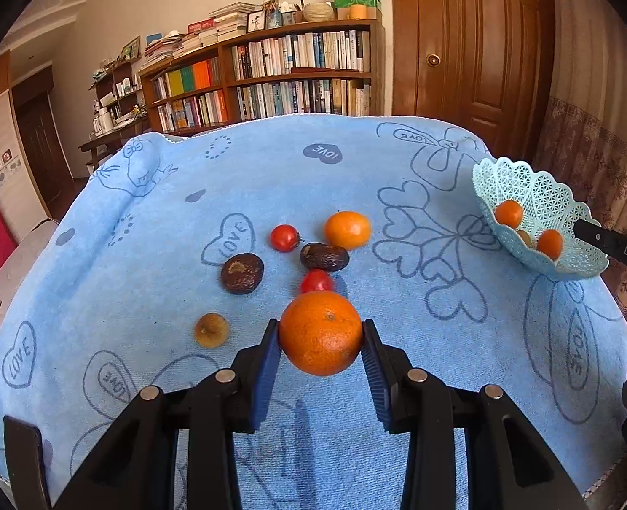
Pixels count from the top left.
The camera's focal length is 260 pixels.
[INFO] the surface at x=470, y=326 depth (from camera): 17.9 cm
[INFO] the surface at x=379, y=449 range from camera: 12.1 cm
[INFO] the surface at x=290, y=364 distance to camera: 17.0 cm
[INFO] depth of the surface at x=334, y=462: 11.8 cm
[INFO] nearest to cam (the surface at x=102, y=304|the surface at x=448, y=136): the surface at x=102, y=304
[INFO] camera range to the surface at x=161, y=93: 137.1 cm
